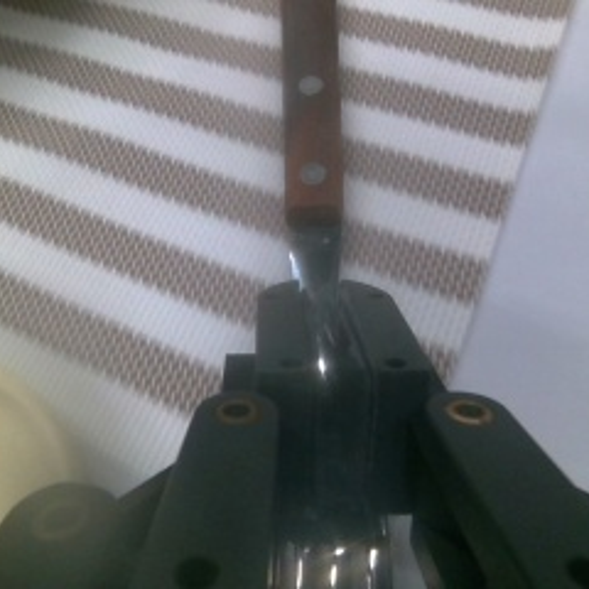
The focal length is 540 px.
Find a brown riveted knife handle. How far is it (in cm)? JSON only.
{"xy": [312, 197], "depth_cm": 11.3}
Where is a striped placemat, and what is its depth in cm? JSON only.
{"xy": [18, 165], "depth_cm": 14.1}
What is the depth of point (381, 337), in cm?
7.7
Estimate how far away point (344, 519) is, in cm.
7.9
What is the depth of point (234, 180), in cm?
13.3
